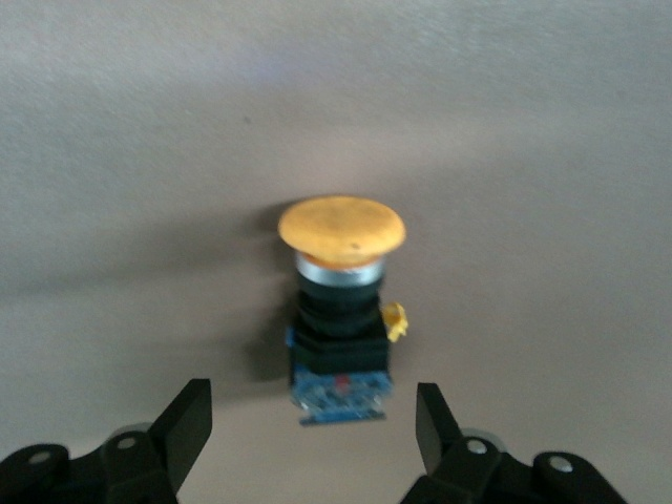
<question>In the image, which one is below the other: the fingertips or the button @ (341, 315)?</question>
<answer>The fingertips.</answer>
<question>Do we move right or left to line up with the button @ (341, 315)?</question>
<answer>Right.</answer>
